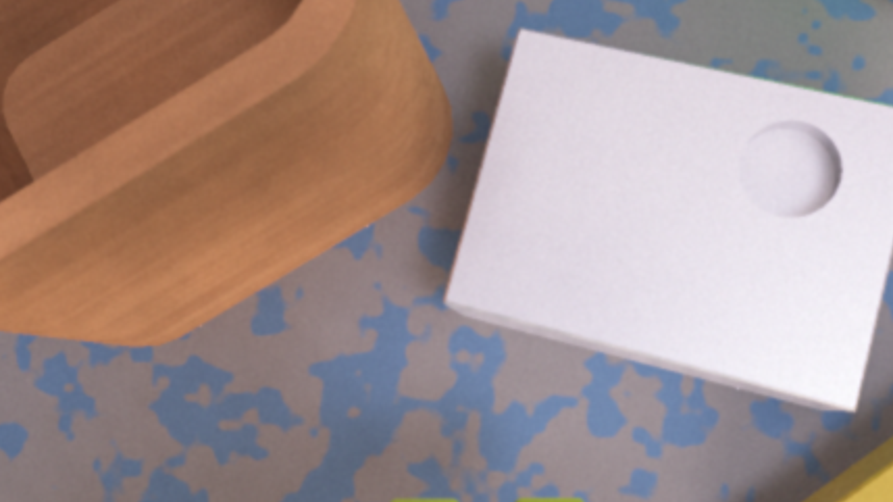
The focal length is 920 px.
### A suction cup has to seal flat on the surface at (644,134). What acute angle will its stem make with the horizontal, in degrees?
About 90°.

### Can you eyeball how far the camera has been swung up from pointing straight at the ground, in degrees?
About 14°.

